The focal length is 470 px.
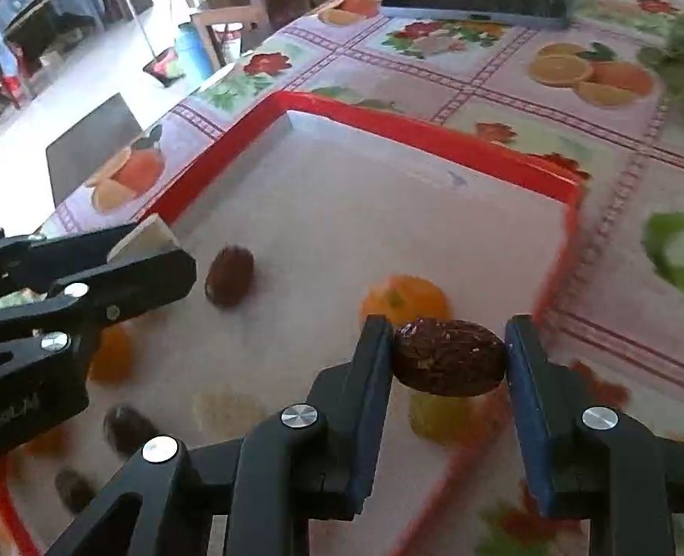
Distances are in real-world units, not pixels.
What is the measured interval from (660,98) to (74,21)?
433.9 cm

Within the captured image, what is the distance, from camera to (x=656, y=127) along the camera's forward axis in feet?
0.71

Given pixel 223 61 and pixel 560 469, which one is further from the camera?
pixel 223 61

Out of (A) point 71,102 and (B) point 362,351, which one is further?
(A) point 71,102

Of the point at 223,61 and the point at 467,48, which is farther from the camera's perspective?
the point at 223,61

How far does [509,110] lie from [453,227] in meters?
0.10

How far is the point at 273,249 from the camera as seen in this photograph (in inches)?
9.57

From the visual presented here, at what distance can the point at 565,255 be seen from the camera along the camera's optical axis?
164mm

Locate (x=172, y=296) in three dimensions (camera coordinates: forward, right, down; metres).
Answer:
(0.155, -0.059, 0.008)

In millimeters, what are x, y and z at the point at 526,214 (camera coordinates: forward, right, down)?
(209, 88, -29)

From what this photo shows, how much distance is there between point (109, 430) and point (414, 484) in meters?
0.13

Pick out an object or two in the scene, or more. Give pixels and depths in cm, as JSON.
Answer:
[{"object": "date", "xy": [450, 357], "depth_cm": 10.9}]

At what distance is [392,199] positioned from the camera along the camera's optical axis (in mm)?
239

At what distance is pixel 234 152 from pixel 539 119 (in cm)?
18.7

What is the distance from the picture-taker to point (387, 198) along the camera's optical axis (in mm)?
241

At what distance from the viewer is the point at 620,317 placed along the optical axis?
172 mm

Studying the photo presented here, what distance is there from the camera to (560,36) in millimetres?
289

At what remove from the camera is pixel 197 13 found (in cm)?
132.0
